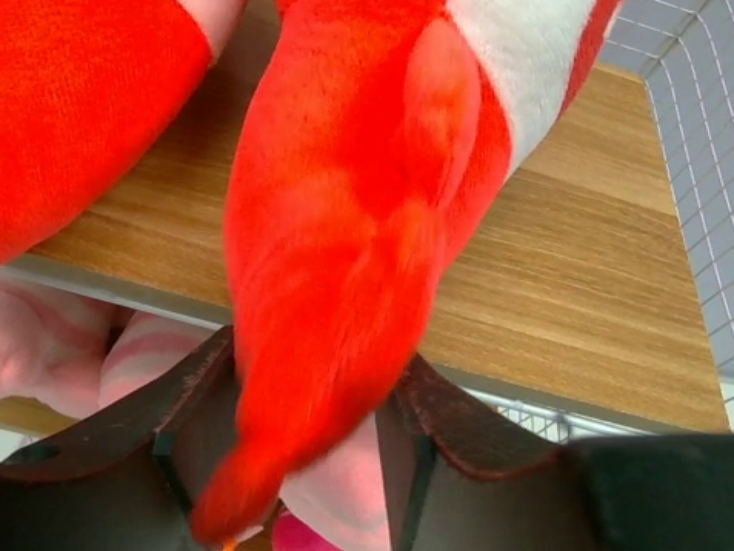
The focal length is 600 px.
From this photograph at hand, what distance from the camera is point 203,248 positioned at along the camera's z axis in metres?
0.175

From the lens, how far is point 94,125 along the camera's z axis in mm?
137

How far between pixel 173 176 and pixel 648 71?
0.807 feet

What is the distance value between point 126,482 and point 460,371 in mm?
127

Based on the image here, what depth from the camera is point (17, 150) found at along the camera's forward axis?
12.3 cm

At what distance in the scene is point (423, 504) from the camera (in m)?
0.081

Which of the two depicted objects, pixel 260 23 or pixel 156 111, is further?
pixel 260 23

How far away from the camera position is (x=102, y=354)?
0.275 m

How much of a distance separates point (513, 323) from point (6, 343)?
7.23 inches

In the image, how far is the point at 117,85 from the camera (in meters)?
0.139

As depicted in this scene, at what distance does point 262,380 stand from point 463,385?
0.101 m

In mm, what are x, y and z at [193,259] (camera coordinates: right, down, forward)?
(-50, -5, 172)

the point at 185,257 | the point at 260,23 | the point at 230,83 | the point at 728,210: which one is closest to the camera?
the point at 185,257

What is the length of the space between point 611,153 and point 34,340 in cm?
25.0

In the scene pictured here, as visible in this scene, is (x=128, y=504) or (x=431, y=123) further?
(x=431, y=123)

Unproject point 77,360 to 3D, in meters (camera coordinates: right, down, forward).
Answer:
(-0.132, 0.039, 0.266)

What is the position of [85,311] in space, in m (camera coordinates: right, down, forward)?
(-0.126, 0.016, 0.262)

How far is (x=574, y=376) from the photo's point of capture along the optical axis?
19.1 centimetres

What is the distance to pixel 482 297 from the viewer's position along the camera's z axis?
19.7cm

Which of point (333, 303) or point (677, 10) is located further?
point (677, 10)

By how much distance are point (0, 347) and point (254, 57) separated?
144mm

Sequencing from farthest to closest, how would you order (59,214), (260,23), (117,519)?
(260,23) > (59,214) > (117,519)

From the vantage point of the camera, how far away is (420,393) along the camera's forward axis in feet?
0.325
